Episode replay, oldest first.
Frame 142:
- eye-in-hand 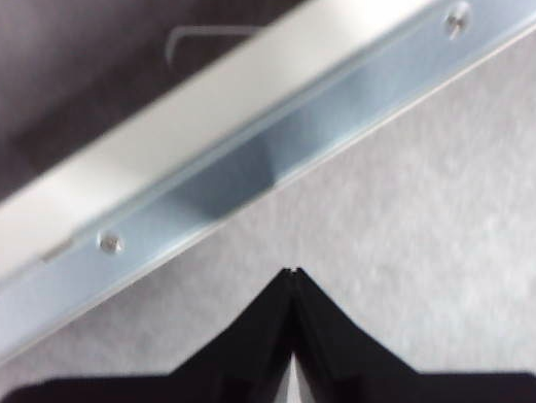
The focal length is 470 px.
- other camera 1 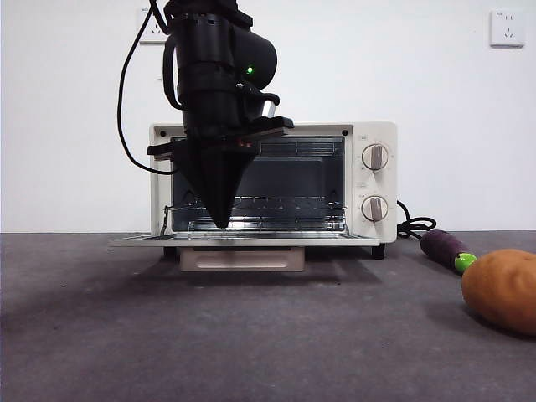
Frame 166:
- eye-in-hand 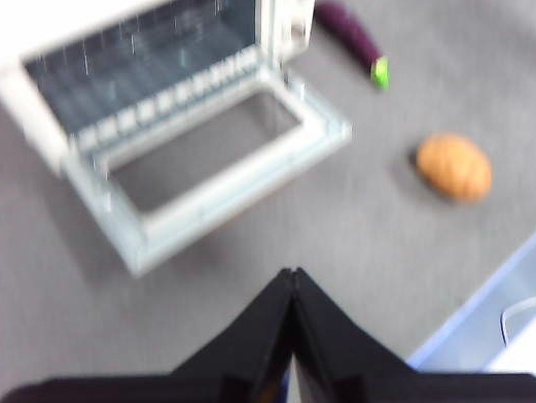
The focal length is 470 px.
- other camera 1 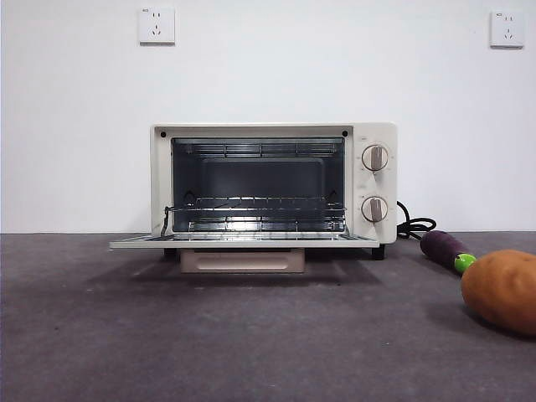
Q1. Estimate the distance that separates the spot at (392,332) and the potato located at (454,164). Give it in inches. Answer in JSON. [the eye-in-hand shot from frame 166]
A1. {"result_in": 8.2}

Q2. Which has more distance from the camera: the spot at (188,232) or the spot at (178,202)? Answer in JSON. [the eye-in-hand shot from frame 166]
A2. {"result": "spot at (178,202)"}

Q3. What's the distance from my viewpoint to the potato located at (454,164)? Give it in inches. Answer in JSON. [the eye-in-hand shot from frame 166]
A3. {"result_in": 21.3}

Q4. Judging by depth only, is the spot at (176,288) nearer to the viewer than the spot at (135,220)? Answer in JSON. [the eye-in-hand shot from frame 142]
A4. {"result": false}

